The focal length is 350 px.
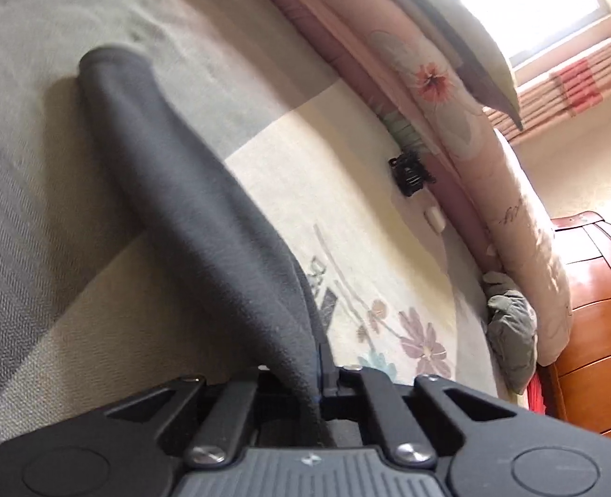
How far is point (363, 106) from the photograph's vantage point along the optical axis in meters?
0.629

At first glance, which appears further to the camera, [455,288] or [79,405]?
[455,288]

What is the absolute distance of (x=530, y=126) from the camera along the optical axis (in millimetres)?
1912

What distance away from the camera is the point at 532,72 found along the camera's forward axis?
1779 mm

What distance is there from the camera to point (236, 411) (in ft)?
0.245

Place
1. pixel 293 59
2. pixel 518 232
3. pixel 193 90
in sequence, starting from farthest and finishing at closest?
pixel 518 232 → pixel 293 59 → pixel 193 90

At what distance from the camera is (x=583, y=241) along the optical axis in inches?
49.54

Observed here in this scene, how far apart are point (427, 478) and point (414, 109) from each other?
68.9 centimetres

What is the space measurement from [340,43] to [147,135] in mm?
593

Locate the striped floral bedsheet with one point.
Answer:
(9,233)

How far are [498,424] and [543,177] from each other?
8.496ft

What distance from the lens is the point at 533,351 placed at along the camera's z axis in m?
0.526

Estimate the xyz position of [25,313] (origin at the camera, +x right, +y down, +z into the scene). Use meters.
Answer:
(-0.105, 0.022, 0.098)

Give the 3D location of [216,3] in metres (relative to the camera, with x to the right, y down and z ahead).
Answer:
(-0.119, -0.332, 0.376)

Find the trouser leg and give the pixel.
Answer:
(183,196)

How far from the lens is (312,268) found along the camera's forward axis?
258 millimetres

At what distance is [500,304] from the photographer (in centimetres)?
56.7

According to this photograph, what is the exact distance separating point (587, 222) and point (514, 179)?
117.4 centimetres

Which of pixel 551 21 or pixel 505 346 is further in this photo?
pixel 551 21
